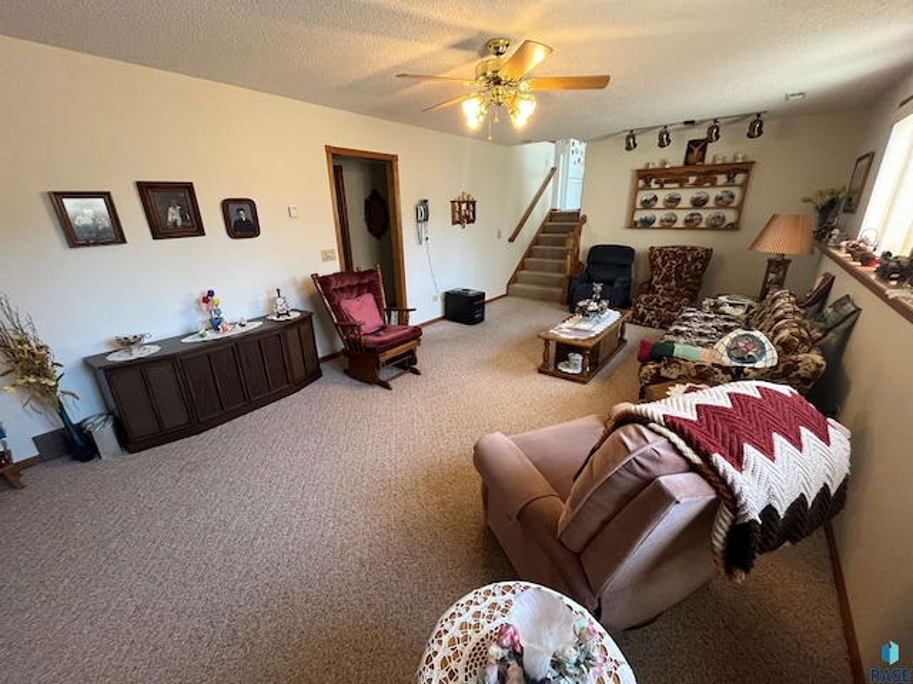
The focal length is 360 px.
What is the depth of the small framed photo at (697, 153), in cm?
464.6
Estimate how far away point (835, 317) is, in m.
2.26
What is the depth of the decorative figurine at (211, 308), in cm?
285.7
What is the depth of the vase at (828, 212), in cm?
393.4
